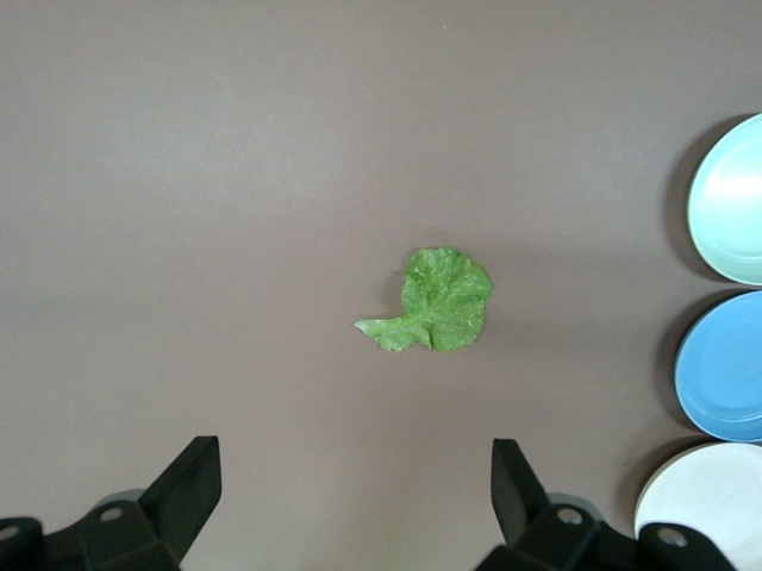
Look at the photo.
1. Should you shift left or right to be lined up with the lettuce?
right
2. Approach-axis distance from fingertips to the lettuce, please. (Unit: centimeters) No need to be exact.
40
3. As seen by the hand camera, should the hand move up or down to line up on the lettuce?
up
